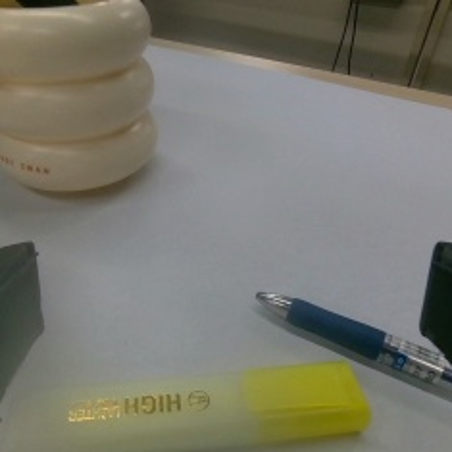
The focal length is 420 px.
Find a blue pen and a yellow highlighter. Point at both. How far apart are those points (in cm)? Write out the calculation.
Blue pen: pixel (383, 349), depth ~ 16.0 cm
Yellow highlighter: pixel (258, 406), depth ~ 13.5 cm
Difference in the image plane ~ 5.3 cm
Depth difference = 16.0 - 13.5 = 2.5 cm
Straight-line distance = sqrt(difference in the image plane**2 + depth difference**2) = sqrt(5.3**2 + 2.5**2) = 5.9 cm
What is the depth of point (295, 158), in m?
0.292
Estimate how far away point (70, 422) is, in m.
0.131
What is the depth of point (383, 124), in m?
0.340
